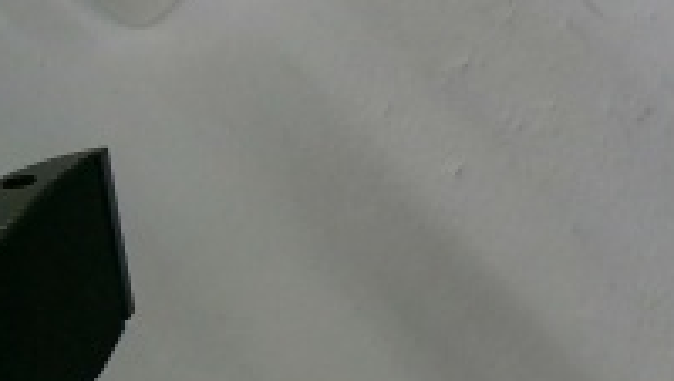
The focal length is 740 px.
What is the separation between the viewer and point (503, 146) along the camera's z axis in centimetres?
22.1

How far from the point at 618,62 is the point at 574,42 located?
15 mm

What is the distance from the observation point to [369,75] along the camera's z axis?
0.741 feet

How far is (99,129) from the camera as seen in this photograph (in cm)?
22.9

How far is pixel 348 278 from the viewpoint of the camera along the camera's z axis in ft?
0.722

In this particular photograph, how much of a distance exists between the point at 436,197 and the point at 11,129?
130mm

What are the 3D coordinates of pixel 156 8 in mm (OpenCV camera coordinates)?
(-54, -55, 225)

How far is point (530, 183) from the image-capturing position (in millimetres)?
220

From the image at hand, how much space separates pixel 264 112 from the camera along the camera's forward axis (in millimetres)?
226

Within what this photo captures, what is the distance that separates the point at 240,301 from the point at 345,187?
46mm

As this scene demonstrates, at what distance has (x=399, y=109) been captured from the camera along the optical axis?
224mm

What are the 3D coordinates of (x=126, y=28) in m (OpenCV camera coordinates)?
(-0.064, -0.050, 0.231)

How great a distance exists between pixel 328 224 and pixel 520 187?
2.34 inches

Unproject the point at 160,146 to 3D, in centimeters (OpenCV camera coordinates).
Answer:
(-5.3, -1.3, 22.7)

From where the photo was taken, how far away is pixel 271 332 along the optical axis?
22.0cm

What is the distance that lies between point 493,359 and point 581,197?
0.056 m

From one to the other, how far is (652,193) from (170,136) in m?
0.148

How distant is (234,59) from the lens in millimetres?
229
